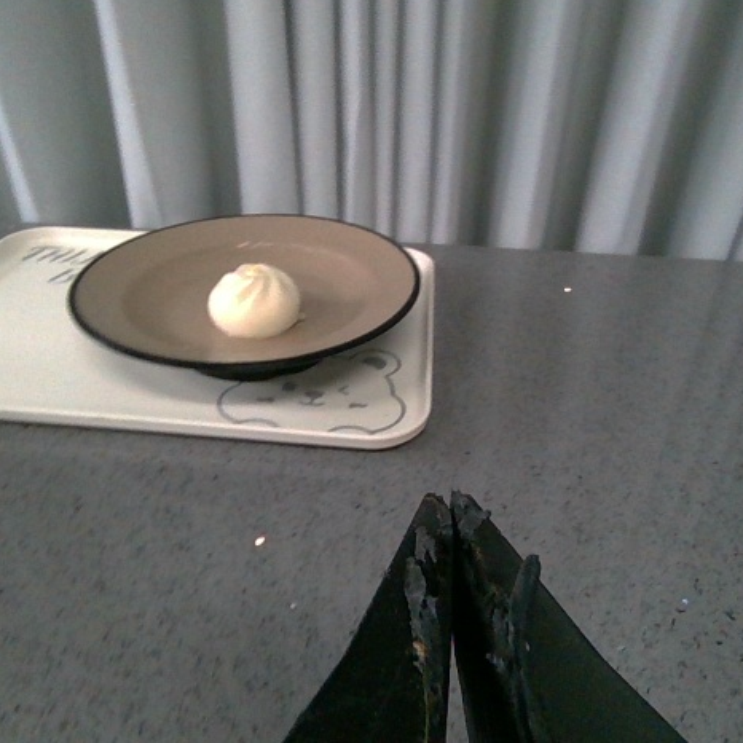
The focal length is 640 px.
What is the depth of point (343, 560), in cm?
29.1
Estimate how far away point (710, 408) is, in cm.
40.3
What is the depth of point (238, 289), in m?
0.396
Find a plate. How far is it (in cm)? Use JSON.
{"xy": [137, 297], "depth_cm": 42.8}
